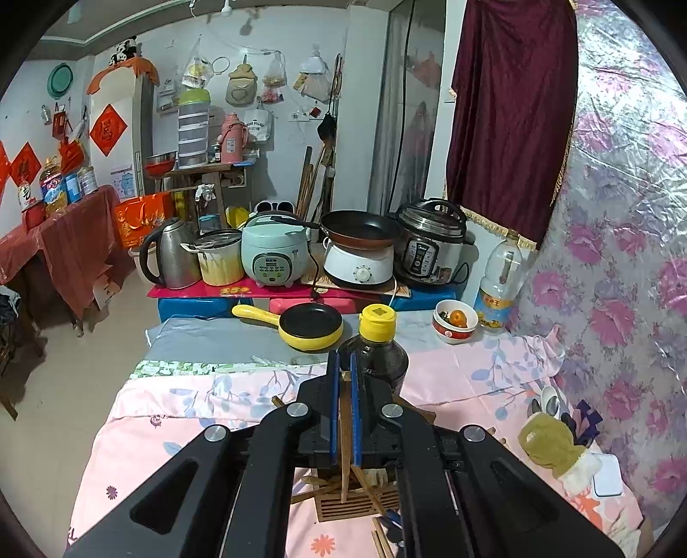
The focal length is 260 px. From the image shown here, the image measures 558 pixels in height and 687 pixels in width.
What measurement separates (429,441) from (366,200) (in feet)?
7.223

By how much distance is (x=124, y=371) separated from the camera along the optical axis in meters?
0.925

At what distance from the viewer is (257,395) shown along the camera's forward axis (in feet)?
1.423

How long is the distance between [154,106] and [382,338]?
8.215ft

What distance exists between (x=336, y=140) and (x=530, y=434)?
2073 mm

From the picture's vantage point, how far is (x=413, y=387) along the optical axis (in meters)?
0.475

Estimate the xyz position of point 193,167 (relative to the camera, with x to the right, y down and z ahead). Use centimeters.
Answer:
(-106.7, -88.5, 149.1)

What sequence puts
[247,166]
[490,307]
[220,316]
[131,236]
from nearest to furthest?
[490,307] → [220,316] → [131,236] → [247,166]

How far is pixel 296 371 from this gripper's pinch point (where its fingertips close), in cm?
39.6

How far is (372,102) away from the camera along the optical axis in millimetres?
1641

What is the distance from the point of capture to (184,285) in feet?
2.513

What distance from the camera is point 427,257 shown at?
791 mm

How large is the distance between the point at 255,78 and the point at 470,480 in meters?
2.346

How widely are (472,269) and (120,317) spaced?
1.932 metres

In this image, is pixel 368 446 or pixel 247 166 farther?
pixel 247 166

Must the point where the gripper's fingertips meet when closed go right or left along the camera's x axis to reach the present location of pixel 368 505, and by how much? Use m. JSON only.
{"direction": "right", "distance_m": 0.028}

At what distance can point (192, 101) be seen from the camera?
1205 mm

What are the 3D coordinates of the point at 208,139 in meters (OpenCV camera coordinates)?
(-1.006, -1.126, 1.519)

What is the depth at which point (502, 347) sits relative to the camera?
56.1 centimetres

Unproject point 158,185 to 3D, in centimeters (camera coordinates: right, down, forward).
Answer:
(-140.9, -80.9, 151.1)

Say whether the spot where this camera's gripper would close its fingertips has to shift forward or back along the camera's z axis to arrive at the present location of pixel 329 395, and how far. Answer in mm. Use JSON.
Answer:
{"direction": "back", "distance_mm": 43}

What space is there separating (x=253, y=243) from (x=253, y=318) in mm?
226

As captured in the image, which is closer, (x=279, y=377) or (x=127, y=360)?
(x=279, y=377)

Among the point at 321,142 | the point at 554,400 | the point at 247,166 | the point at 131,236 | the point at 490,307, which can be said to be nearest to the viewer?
the point at 554,400

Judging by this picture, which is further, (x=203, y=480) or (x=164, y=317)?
(x=164, y=317)

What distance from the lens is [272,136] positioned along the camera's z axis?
1812mm

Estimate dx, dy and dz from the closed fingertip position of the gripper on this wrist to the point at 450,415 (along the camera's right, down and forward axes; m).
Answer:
(0.194, 0.190, 0.289)
